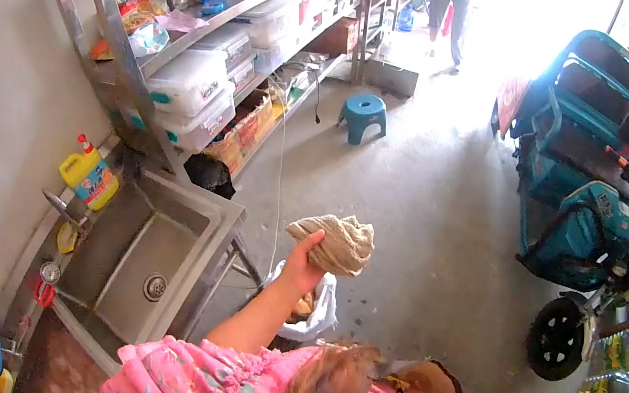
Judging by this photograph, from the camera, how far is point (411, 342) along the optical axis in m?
1.24

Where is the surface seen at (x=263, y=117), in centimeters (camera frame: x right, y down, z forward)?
(-22.5, -34.6, 125.0)

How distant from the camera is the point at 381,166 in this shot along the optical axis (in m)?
1.80

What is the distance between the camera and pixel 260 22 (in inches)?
34.28

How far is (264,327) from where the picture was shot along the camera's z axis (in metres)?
0.42

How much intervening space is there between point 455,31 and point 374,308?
8.450ft

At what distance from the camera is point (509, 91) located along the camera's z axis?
1.55 m

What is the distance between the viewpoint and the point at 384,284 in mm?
1432

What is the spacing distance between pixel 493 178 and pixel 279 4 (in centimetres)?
157.5

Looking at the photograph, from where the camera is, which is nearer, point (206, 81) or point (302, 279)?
point (302, 279)

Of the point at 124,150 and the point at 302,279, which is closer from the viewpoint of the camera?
the point at 302,279

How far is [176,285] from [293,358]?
51.1cm

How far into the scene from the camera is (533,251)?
1.18 m

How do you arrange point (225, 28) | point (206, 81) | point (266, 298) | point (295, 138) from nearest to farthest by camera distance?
point (266, 298) < point (206, 81) < point (225, 28) < point (295, 138)

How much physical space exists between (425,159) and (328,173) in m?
0.64

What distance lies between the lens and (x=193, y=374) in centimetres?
18.4

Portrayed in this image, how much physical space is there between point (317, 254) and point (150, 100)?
1.983 ft

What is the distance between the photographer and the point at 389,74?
6.730 feet

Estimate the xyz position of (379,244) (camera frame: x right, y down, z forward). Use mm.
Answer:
(352, 256, 1559)

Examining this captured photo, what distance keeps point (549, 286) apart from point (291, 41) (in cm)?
171.0

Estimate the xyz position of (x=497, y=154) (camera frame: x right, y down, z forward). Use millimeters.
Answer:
(1312, -320, 1835)

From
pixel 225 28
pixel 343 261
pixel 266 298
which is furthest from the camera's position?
pixel 225 28

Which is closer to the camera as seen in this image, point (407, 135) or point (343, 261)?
point (343, 261)
